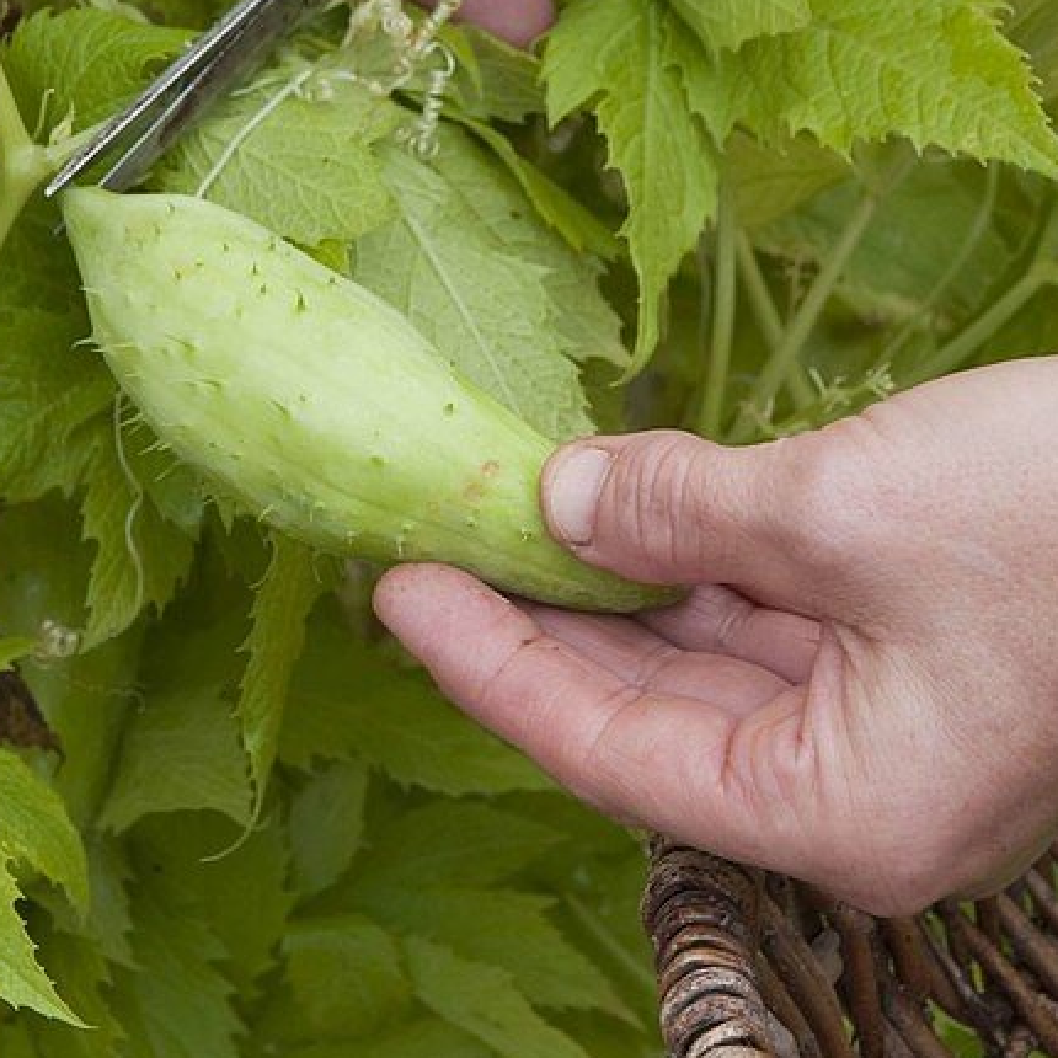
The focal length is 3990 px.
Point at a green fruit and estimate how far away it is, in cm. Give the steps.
Position in the image: (318, 402)
Endpoints: (62, 205), (643, 606)
Size in the image = √((643 − 62)² + (606 − 205)²) = 706 px
Real size ≈ 10.6 cm
Distance = focal length × real size ÷ size in the image = 3990 × 10.6 ÷ 706 = 59.9 cm
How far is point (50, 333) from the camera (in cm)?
64.6
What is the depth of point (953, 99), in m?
0.640
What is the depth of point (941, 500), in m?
0.587
